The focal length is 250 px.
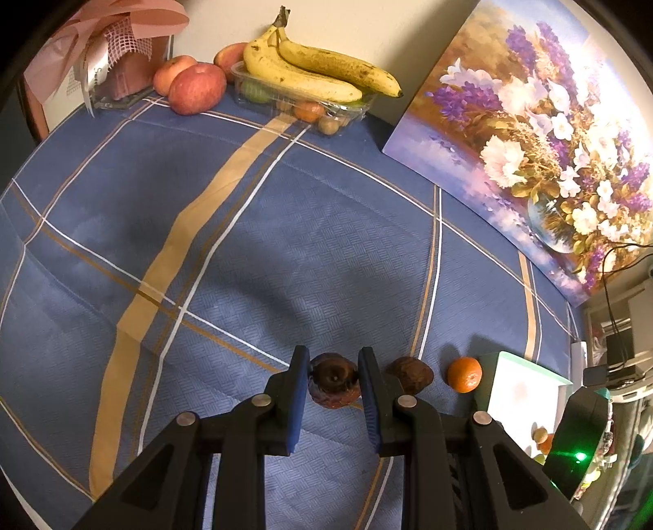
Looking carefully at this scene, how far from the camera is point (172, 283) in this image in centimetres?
16.6

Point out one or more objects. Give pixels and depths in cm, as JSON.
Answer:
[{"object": "dark brown wrinkly fruit", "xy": [333, 385], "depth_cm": 10.5}]

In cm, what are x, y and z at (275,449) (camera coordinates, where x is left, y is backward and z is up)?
(1.7, -6.3, -4.9)

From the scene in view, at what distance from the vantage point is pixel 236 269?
18.7 centimetres

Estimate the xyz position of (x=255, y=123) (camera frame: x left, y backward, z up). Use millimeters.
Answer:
(92, -251, 200)

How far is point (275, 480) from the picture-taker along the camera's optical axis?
0.143 m

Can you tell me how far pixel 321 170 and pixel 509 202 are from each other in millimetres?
284

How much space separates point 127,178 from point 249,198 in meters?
0.142

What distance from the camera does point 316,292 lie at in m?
0.203

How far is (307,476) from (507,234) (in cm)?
43.0

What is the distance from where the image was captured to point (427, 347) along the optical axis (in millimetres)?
221

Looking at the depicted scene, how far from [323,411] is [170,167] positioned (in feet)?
0.880

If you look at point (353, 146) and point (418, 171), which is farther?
point (418, 171)

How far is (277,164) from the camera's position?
23.5cm

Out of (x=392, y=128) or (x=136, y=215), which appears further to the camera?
(x=392, y=128)

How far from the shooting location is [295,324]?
0.189 metres

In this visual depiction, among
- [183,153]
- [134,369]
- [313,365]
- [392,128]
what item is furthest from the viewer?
[392,128]

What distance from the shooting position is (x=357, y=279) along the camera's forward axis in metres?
0.219
